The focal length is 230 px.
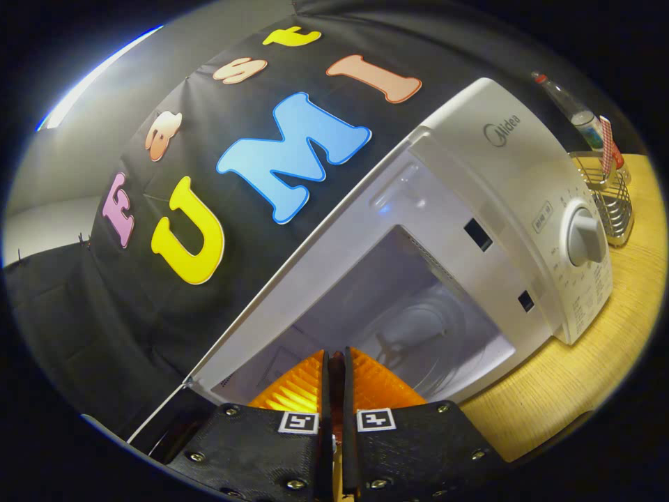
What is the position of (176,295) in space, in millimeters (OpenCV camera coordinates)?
(-556, 171, 651)

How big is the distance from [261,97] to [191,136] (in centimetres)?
27.8

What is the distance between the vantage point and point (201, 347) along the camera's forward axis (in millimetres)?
668

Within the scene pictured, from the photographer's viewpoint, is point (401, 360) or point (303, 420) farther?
point (401, 360)

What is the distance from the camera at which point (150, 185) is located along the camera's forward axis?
617 millimetres

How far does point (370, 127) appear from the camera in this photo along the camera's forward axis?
1.610 ft

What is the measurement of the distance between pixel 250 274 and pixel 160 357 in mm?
681

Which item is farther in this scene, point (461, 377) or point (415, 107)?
point (415, 107)

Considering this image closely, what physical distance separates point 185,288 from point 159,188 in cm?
42.2

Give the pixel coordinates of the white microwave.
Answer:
(442,230)

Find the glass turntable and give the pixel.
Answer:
(435, 335)

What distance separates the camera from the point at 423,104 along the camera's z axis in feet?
1.474

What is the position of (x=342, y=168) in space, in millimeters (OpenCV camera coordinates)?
(19, -230, 521)

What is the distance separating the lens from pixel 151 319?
0.688 m

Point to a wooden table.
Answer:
(581,376)

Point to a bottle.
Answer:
(571, 108)

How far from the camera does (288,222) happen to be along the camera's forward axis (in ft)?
1.848

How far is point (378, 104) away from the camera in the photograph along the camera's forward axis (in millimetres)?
472

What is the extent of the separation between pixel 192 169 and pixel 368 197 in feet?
2.356

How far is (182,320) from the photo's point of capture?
0.662 meters

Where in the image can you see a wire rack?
(612,201)

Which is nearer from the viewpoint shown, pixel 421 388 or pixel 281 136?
pixel 421 388
